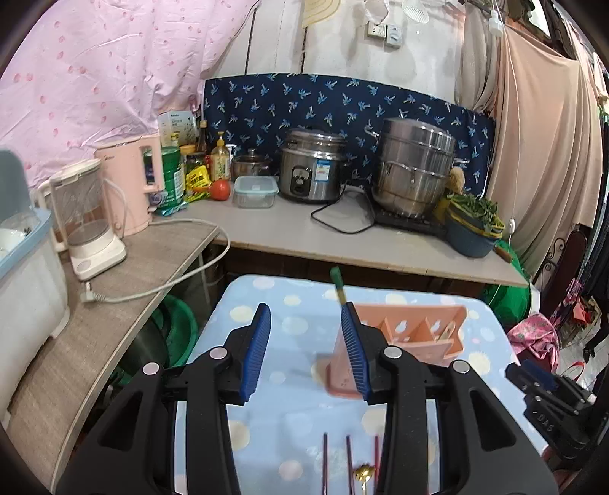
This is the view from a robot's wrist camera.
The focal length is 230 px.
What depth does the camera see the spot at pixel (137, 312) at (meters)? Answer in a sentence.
The range from the camera to the spot at pixel (137, 312) is 0.300 m.
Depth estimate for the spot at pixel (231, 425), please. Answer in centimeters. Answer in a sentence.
In this image, the depth of the spot at pixel (231, 425) is roughly 23.7 cm.
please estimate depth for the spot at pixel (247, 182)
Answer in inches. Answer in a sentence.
From the lens, the spot at pixel (247, 182) is about 31.2 in away.
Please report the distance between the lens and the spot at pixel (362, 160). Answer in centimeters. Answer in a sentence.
From where the picture was taken, the spot at pixel (362, 160) is about 102.8 cm away.
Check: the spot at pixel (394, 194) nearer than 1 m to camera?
yes
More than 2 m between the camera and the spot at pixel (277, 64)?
no
